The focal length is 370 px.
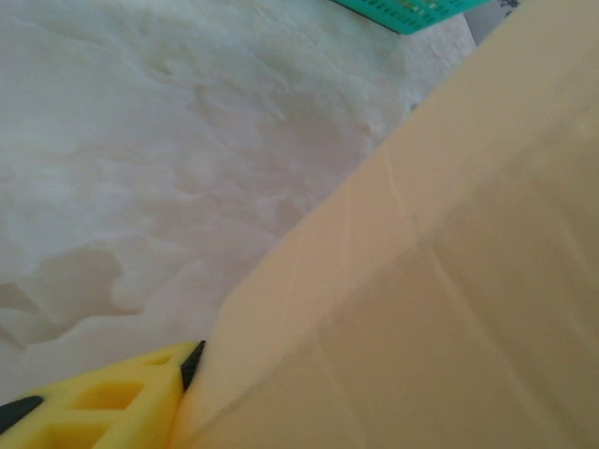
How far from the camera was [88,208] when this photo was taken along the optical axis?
130 millimetres

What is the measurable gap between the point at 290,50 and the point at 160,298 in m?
0.182

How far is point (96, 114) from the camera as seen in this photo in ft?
0.469

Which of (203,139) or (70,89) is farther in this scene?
(203,139)

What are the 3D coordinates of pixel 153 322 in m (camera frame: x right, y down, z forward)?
(-0.051, 0.034, 0.132)

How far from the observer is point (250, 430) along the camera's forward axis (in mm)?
64

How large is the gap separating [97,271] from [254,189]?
0.269 feet

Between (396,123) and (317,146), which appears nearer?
(317,146)

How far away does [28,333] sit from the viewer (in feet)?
0.356

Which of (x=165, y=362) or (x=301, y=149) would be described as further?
(x=301, y=149)

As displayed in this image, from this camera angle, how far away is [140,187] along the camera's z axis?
146 mm

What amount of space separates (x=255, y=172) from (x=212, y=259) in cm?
5.4

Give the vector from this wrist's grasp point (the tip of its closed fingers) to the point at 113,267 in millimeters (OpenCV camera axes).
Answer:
(-64, -20, 36)

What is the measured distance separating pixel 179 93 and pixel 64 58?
0.154 feet

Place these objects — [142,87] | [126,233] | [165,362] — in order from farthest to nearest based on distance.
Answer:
[142,87] > [126,233] > [165,362]

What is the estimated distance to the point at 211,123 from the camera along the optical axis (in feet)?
0.588

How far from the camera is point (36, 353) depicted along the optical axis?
10.8 cm

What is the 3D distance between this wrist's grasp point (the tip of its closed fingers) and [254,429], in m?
0.031

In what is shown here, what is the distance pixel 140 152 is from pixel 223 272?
0.060 metres

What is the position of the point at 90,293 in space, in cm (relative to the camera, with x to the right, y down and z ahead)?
(-6.8, 2.2, 12.2)

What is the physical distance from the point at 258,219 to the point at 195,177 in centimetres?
3.6

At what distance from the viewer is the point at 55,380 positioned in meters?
0.109

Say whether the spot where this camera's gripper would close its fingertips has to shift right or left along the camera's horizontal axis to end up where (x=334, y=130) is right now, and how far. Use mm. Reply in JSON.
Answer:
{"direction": "right", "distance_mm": 27}

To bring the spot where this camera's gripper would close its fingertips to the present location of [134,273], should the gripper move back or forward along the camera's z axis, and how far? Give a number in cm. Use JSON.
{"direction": "forward", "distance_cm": 4.0}

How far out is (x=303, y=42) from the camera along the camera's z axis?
0.253m

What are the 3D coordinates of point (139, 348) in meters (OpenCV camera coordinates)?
(-0.053, 0.042, 0.127)

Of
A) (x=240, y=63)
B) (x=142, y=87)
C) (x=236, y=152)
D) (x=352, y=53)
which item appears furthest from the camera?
(x=352, y=53)
